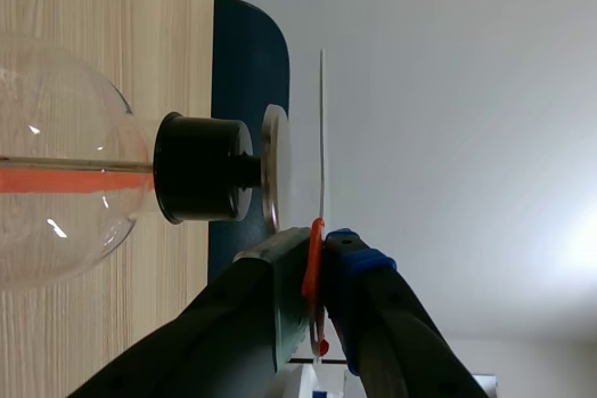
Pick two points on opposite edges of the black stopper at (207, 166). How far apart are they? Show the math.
True span ≈ 3.4 cm
Edges: (207, 119), (207, 220)
Span in pixels = 220 - 119 = 101 px
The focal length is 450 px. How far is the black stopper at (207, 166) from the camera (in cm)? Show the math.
Depth = focal length × true span / span in pixels = 450 × 3.4 / 101 = 15.1 cm
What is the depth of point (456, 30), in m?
1.009
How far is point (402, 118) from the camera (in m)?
1.231
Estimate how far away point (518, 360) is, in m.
2.541
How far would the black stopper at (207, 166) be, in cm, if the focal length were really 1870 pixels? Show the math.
Depth = focal length × true span / span in pixels = 1870 × 3.4 / 101 = 63.0 cm
